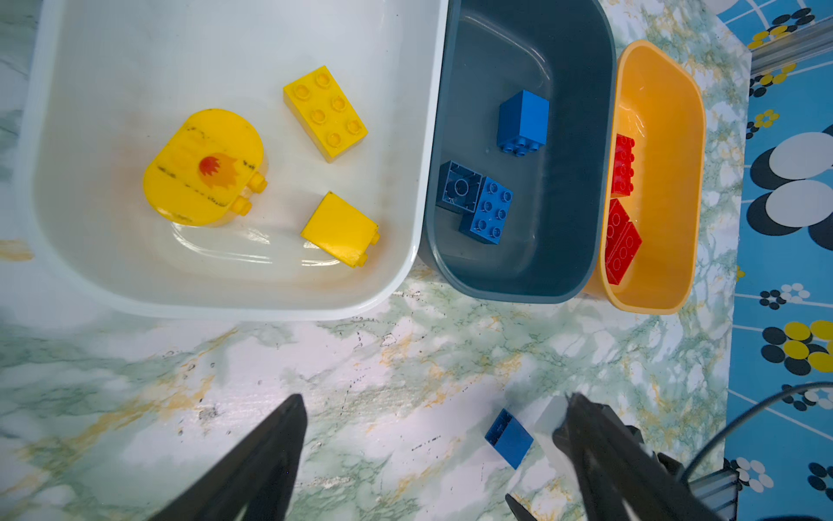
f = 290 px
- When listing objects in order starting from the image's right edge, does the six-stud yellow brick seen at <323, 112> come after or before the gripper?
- after
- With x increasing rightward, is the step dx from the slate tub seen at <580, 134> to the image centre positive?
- no
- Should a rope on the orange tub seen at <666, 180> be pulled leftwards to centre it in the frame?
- yes
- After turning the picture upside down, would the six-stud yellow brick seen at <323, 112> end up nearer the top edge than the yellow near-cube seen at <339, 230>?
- no
